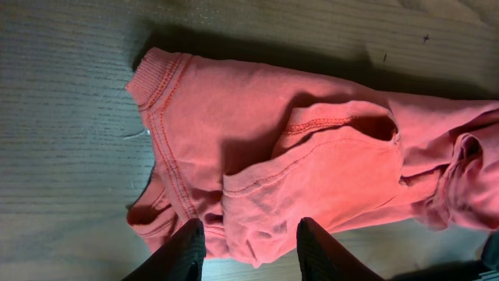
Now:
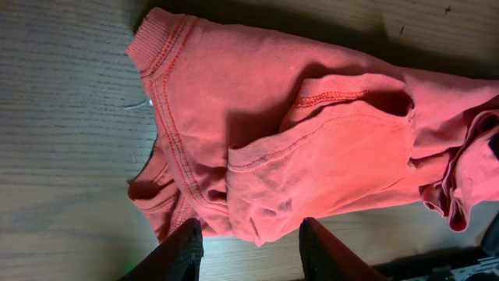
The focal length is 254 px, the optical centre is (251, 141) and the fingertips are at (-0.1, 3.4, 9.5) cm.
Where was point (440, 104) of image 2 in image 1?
[424, 126]
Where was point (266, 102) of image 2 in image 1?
[258, 130]
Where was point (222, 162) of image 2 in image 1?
[218, 186]
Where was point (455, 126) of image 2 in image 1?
[442, 144]
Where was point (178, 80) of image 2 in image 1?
[174, 113]
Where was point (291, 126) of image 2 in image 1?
[282, 152]
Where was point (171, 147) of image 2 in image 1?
[169, 174]
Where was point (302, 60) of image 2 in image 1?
[290, 90]
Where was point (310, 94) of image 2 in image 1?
[299, 121]
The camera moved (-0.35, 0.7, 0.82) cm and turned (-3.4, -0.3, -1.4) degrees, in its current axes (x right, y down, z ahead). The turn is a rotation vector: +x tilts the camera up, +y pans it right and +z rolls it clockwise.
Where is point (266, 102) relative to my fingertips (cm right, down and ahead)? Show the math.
In image 1: (258, 130)
Lens distortion: small
Corrected for the turn = (258, 130) rotated by (3.4, 0.3, 1.4) degrees = (260, 115)
Disparity in y = 115 - 102 = 13 px
Pixels from centre = 115 - 141 = -26 px
Depth = (focal length · move down - pixels from centre · move ahead) / disparity = (254 · 0.7 - (-26) · 0.82) / 13 = (177.8 - (-21.32)) / 13 = 199.12 / 13 = 15.3 cm
Right of the camera = (x - centre x) · depth / focal length = (266 - 251) · 15.3 / 254 = 0.9 cm
Down from the camera = (y - centre y) · depth / focal length = (102 - 141) · 15.3 / 254 = -2.3 cm
From the fingertips = (right, down, depth) - fingertips = (0.9, -2.3, 15.3) - (-0.1, 3.4, 9.5) = (1.0, -5.7, 5.8) cm
Between the fingers? no
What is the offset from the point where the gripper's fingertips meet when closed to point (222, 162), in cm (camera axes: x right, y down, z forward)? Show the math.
In image 1: (218, 186)
Lens distortion: small
Corrected for the turn = (218, 186) rotated by (3.4, 0.3, 1.4) degrees = (219, 170)
Disparity in y = 170 - 162 = 8 px, too small to triangulate
Depth ≈ 18.1 cm
Right of the camera = (x - centre x) · depth / focal length = (222 - 251) · 18.1 / 254 = -2.1 cm
Down from the camera = (y - centre y) · depth / focal length = (162 - 141) · 18.1 / 254 = 1.5 cm
From the fingertips = (right, down, depth) - fingertips = (-2.1, 1.5, 18.1) - (-0.1, 3.4, 9.5) = (-2.0, -1.9, 8.6) cm
Between the fingers? no
